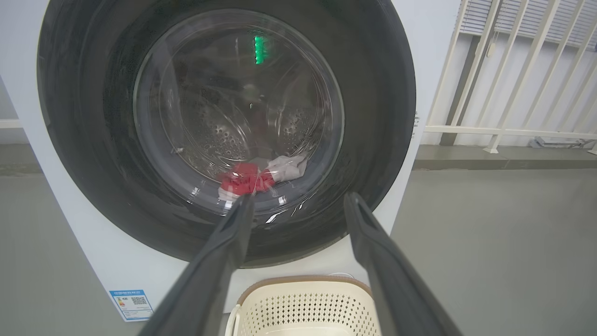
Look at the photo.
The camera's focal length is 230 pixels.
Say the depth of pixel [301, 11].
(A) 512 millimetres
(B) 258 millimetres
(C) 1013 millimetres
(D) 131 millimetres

B

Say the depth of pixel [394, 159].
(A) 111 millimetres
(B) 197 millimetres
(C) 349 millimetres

C

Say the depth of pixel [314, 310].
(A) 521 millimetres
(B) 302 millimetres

A

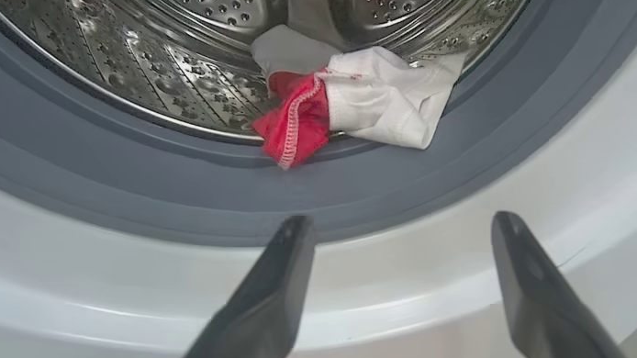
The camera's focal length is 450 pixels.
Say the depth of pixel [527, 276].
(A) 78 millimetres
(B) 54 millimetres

A

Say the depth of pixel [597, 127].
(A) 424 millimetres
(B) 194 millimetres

B

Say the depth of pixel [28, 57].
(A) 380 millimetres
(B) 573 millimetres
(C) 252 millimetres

C

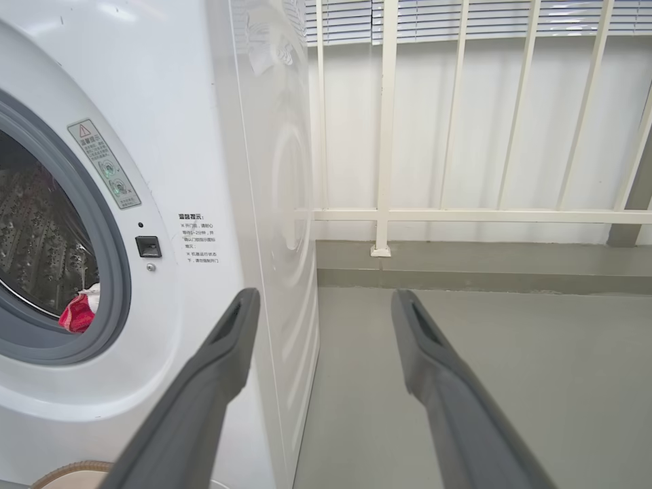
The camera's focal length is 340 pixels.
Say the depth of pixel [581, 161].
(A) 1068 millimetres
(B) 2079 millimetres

A

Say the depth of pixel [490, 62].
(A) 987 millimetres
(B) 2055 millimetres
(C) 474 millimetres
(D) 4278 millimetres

A

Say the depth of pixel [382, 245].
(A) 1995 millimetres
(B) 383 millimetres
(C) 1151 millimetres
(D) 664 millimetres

C

